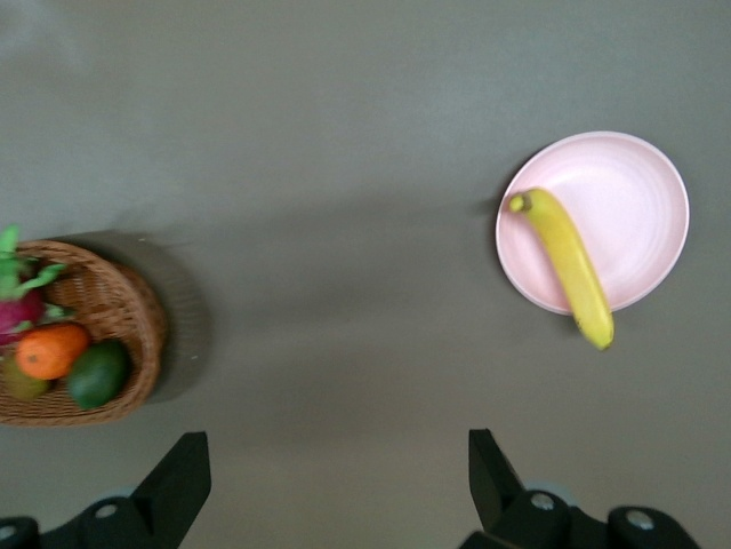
What's the distance to the pink plate located at (634,200) from the camera position? -> Approx. 477 millimetres.
Quick check: how far is the banana located at (568,265) from the pink plate located at (634,200)? -> Approx. 107 millimetres.
What is the distance between the spot at pixel (87,419) and the spot at pixel (288,374), measured point to point? -> Approx. 272 millimetres.
Looking at this photo, would you say the spot at pixel (87,419) is nearer to the camera than the banana located at (568,265)? -> No.
Camera distance of the spot at pixel (238,257)? -> Approx. 559 millimetres.
From the camera, how far is the spot at pixel (288,374)? -> Approx. 594 millimetres.
